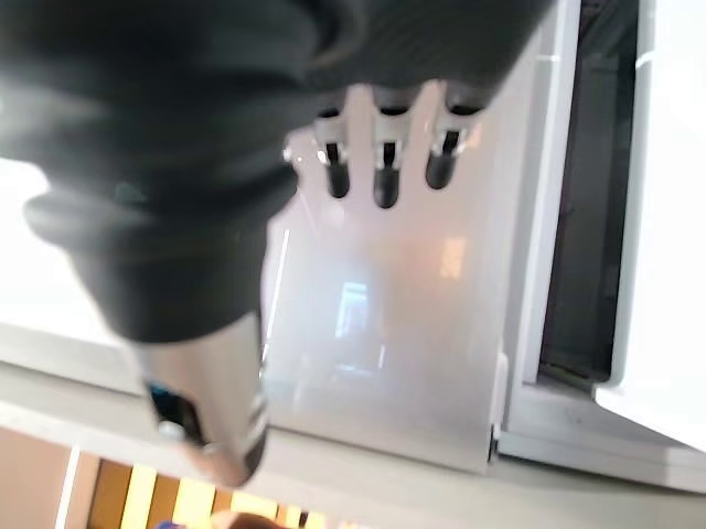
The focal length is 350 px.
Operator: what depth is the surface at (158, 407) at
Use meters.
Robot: 0.078
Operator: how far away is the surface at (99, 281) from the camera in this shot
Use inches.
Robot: 2.4
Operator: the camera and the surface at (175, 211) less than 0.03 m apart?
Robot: no
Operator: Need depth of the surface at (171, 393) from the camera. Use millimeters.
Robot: 75
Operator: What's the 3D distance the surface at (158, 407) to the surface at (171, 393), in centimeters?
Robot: 0.7
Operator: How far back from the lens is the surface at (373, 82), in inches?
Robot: 3.0
